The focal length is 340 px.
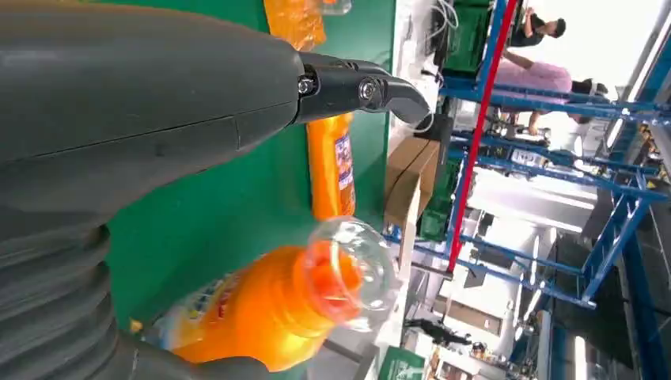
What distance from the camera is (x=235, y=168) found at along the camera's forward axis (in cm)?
43.9

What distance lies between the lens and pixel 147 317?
37.4cm
